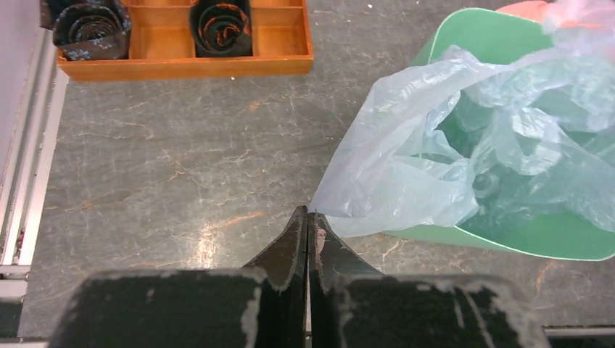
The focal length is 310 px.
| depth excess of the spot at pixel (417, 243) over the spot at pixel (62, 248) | 9 cm |
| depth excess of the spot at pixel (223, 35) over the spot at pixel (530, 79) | 24 cm |
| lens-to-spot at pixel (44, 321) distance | 39 cm |
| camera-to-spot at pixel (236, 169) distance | 47 cm |
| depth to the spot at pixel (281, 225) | 47 cm |
